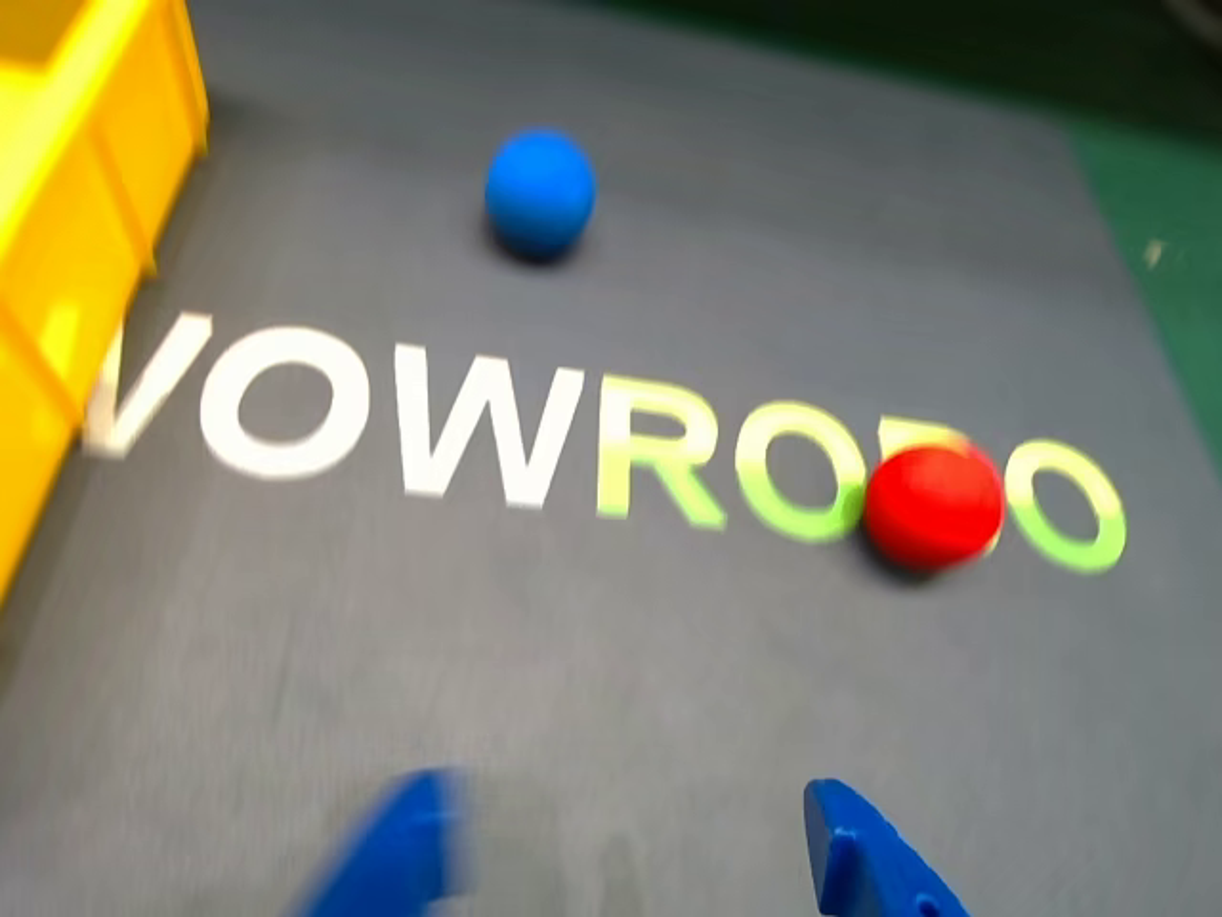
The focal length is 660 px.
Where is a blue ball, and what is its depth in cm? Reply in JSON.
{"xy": [539, 190], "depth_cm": 18.3}
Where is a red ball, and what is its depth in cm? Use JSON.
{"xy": [932, 505], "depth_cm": 16.7}
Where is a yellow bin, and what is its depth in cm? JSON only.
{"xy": [77, 247], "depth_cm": 13.6}
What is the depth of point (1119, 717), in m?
0.169
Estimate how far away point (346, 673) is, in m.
0.141
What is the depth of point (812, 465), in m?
0.191
